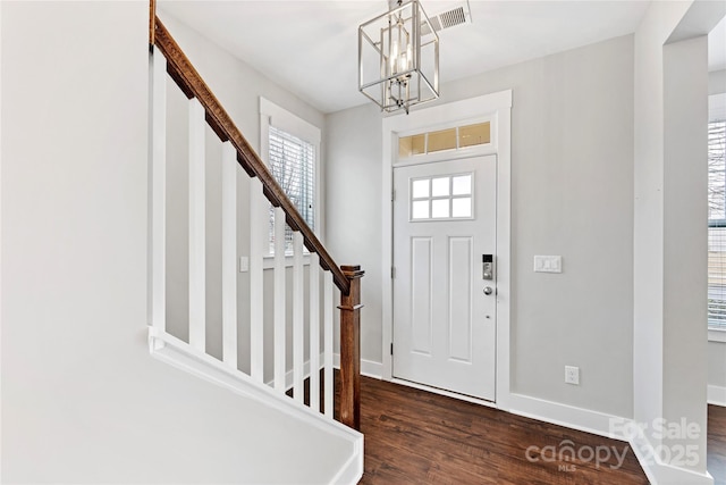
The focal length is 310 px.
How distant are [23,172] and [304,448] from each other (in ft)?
4.05

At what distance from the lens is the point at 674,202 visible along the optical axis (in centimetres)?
152

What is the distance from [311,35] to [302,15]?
19cm

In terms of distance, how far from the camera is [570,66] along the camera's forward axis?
2135mm

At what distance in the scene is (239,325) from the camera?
7.25ft

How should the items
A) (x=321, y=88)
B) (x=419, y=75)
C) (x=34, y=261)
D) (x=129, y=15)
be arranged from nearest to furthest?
(x=34, y=261), (x=129, y=15), (x=419, y=75), (x=321, y=88)

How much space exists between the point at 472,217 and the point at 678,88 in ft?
4.23

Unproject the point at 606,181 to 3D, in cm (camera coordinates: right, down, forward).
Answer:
(160, -40, 202)

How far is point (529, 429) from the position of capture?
2.07m

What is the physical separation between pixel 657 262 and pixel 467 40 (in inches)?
68.0

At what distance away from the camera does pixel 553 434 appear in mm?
2018

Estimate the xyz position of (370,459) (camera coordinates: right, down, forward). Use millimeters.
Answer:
(42, 1246, 1775)

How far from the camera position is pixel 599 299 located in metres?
2.04

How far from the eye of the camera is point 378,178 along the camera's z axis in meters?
2.87

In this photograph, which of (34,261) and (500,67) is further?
(500,67)

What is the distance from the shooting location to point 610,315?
2.02m

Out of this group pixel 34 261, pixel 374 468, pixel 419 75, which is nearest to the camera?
pixel 34 261

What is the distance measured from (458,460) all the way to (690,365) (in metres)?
1.26

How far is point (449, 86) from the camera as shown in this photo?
2.54 meters

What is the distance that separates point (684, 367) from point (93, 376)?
2305 millimetres

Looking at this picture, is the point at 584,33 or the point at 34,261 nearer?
the point at 34,261

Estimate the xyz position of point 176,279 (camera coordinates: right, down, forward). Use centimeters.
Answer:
(-109, 22, 181)

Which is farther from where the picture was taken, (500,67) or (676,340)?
(500,67)
